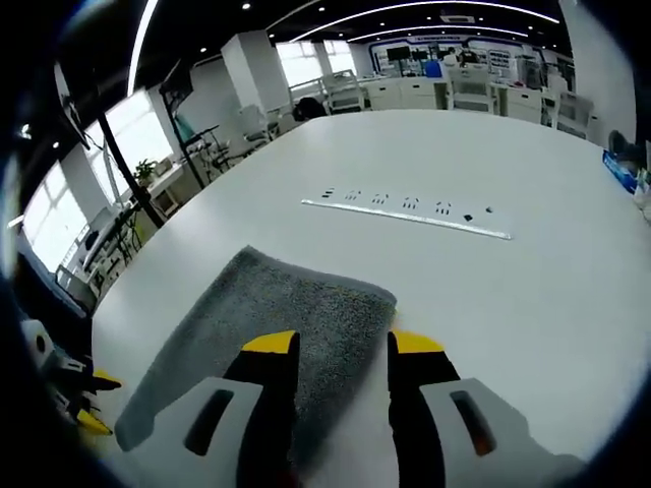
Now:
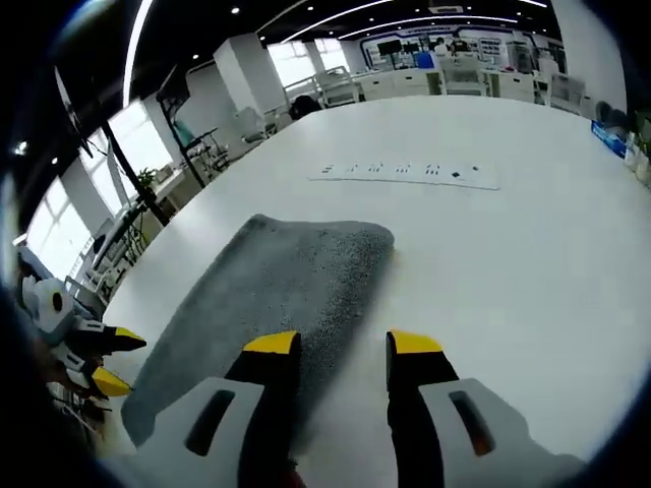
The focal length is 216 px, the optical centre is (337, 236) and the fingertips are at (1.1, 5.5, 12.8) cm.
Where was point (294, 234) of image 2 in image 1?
[288, 280]
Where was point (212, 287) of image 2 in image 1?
[204, 320]
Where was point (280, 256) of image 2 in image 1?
[274, 303]
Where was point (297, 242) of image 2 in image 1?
[291, 291]
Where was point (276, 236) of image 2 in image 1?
[269, 277]
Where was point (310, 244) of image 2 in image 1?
[304, 300]
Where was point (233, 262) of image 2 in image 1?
[223, 298]
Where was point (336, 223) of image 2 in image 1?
[333, 276]
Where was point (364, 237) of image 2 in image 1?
[364, 304]
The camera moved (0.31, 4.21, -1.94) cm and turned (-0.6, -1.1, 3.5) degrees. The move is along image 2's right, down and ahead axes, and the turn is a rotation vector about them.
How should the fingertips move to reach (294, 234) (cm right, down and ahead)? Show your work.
Match in image 1: (288, 280)
Lens distortion: small
Corrected for the turn = (288, 280) rotated by (0.6, 1.1, -3.5) degrees = (295, 280)
Disparity in y = 280 - 234 = 46 px
Pixels from centre = 280 - 236 = 44 px
Depth = (focal length × move down - pixels from centre × move ahead) / disparity = (216 × 4.21 - 44 × (-1.94)) / 46 = (909.36 - (-85.36)) / 46 = 994.72 / 46 = 21.6 cm
Right of the camera = (x - centre x) × depth / focal length = (294 - 337) × 21.6 / 216 = -4.3 cm
Down from the camera = (y - centre y) × depth / focal length = (234 - 236) × 21.6 / 216 = -0.2 cm
From the fingertips = (right, down, depth) - fingertips = (-4.3, -0.2, 21.6) - (1.1, 5.5, 12.8) = (-5.4, -5.7, 8.8) cm
Would closing now pinch that exact spot? no
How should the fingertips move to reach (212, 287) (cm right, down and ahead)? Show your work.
Match in image 1: (204, 320)
Lens distortion: too large to triangulate
Estimated depth ≈ 19.6 cm
Right of the camera ≈ -13.3 cm
Down from the camera ≈ 5.4 cm
From the fingertips = (right, down, depth) - fingertips = (-13.3, 5.4, 19.6) - (1.1, 5.5, 12.8) = (-14.4, -0.1, 6.8) cm
Would closing now pinch that exact spot? no
